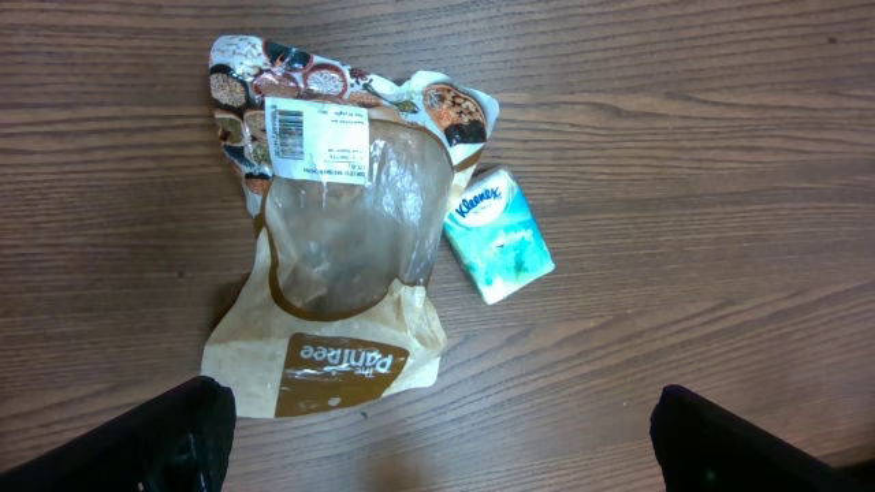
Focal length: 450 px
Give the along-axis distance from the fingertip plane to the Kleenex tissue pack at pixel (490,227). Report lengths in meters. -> 0.180
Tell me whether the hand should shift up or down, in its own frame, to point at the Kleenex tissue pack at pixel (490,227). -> down
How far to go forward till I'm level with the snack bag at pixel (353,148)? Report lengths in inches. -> 5.9
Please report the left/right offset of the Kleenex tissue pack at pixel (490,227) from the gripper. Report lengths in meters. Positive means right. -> 0.031
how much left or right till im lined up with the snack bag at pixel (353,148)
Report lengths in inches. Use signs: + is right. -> -1.7
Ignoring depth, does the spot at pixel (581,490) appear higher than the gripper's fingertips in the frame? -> no
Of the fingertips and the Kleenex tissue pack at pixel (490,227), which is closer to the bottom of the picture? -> the fingertips
